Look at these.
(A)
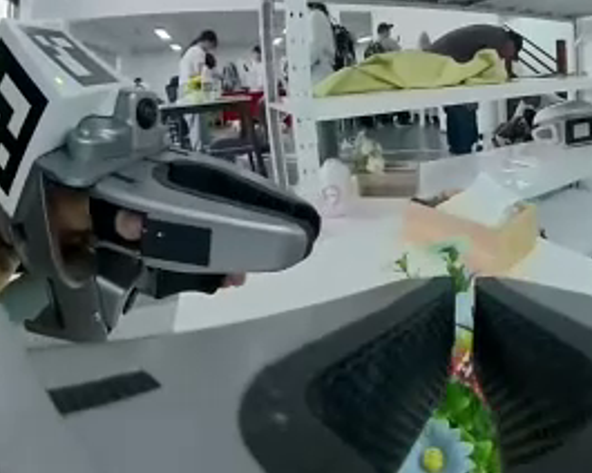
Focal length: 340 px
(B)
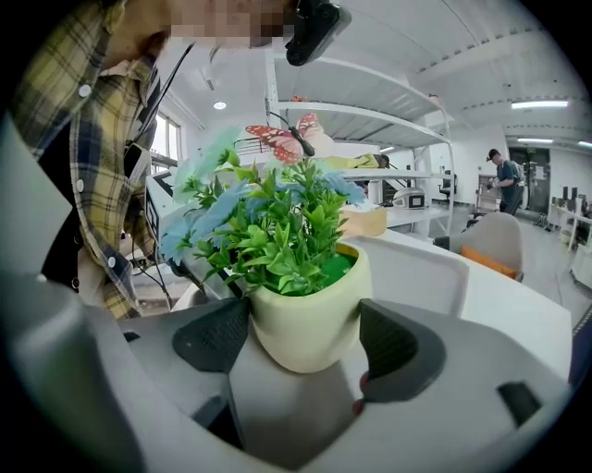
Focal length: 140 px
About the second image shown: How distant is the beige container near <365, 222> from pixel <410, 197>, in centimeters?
146.5 centimeters
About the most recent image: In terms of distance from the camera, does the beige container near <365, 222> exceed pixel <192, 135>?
no
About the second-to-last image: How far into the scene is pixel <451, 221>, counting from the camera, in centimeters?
51.6 centimeters
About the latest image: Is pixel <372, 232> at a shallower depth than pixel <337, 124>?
yes
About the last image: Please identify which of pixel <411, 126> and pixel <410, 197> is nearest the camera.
pixel <411, 126>
